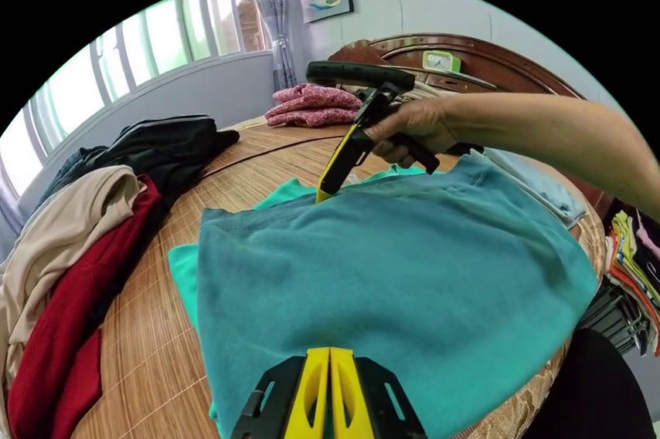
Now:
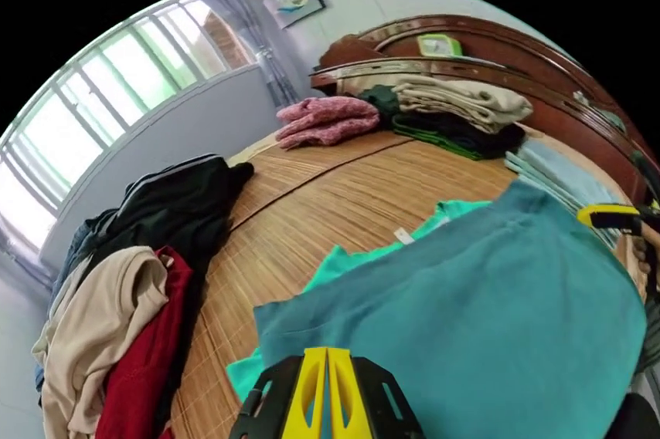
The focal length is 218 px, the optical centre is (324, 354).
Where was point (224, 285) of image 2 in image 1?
[186, 212]
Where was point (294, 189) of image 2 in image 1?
[270, 151]
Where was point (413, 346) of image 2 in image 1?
[342, 232]
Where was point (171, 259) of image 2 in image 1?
[144, 186]
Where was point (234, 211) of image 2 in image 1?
[211, 164]
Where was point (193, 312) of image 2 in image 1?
[151, 231]
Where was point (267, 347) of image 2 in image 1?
[209, 230]
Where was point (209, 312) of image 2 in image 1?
[165, 232]
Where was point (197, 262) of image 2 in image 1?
[166, 196]
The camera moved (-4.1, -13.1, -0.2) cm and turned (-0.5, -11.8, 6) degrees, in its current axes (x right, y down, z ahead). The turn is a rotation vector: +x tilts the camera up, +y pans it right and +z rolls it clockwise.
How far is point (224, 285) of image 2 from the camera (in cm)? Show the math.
In image 1: (186, 212)
Lens distortion: too large to triangulate
Depth ≈ 39.1 cm
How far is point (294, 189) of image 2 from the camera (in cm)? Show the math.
In image 1: (270, 151)
Lens distortion: too large to triangulate
Depth ≈ 46.3 cm
